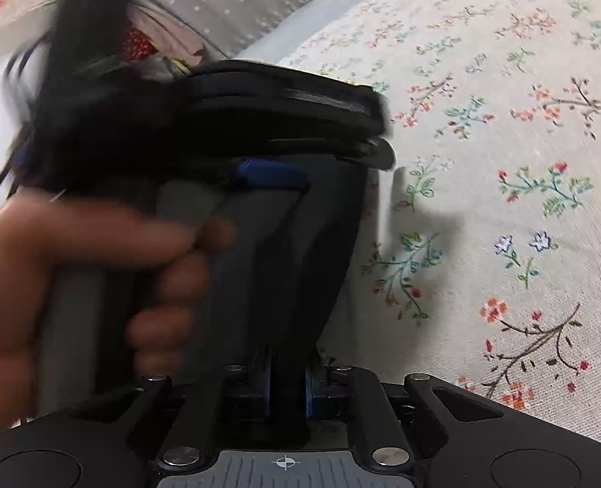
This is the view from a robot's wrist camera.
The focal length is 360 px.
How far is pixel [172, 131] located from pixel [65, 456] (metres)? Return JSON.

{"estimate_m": 0.102}

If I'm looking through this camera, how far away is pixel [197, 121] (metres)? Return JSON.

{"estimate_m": 0.115}

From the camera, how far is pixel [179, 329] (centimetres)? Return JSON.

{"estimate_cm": 12.6}

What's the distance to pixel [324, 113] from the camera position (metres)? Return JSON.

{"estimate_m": 0.133}

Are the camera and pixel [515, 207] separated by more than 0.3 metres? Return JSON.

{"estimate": false}

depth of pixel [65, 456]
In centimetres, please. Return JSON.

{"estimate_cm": 4.5}

